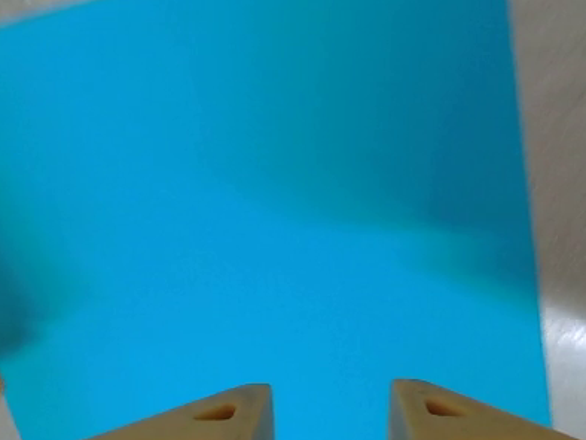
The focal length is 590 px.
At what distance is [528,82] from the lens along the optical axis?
9.2 centimetres

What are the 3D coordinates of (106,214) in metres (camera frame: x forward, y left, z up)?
(0.158, 0.049, 0.001)

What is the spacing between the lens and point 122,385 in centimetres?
18.5

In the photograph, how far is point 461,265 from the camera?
110 mm

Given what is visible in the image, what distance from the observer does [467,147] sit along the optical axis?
10.1cm

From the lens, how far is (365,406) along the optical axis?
0.136 metres

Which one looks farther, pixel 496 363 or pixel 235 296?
pixel 235 296

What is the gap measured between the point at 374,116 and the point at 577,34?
3.7 cm

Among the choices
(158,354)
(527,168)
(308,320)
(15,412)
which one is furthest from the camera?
(15,412)

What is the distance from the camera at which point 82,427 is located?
8.16 inches

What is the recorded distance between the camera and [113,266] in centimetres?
16.5

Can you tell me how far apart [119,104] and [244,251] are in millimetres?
46

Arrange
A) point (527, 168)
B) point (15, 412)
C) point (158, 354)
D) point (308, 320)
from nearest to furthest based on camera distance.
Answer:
point (527, 168), point (308, 320), point (158, 354), point (15, 412)

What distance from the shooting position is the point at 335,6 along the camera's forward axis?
104 mm

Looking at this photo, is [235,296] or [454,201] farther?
[235,296]

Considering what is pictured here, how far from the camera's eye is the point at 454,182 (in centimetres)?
10.4

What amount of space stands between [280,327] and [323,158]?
46 millimetres

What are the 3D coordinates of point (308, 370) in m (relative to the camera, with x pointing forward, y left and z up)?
(0.141, -0.004, -0.036)

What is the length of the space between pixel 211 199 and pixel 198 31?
38 millimetres

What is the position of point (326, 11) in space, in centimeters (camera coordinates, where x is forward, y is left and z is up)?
(10.5, -0.6, 3.8)

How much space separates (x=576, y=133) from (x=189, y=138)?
0.265ft

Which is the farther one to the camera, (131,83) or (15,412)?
(15,412)

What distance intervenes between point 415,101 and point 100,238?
0.099 m
